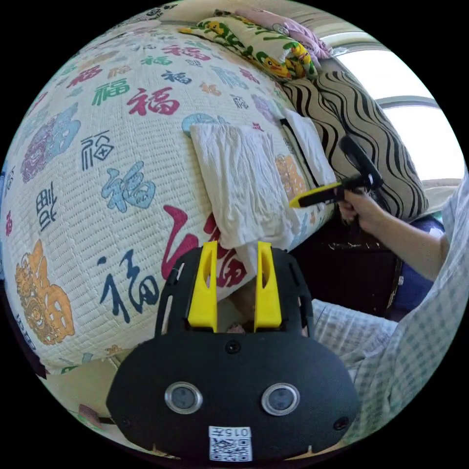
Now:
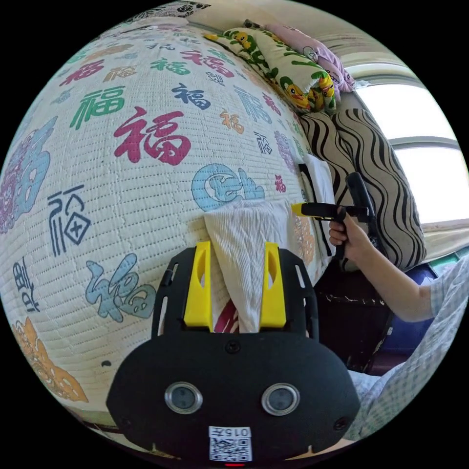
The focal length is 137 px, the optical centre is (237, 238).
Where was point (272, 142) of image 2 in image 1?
[249, 101]
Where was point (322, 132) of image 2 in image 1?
[305, 95]
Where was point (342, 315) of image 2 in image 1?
[347, 261]
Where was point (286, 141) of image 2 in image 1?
[265, 102]
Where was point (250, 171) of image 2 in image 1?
[228, 118]
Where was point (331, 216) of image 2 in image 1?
moved
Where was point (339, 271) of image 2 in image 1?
[340, 223]
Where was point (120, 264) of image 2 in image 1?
[132, 168]
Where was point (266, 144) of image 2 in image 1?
[242, 102]
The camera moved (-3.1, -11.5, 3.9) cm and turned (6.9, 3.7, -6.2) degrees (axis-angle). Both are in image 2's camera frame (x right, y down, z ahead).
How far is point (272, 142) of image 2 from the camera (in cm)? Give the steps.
In image 1: (249, 101)
Lens distortion: too large to triangulate
Estimated depth ≈ 27.8 cm
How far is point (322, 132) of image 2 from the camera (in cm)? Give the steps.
In image 1: (305, 95)
Lens distortion: too large to triangulate
Estimated depth ≈ 48.4 cm
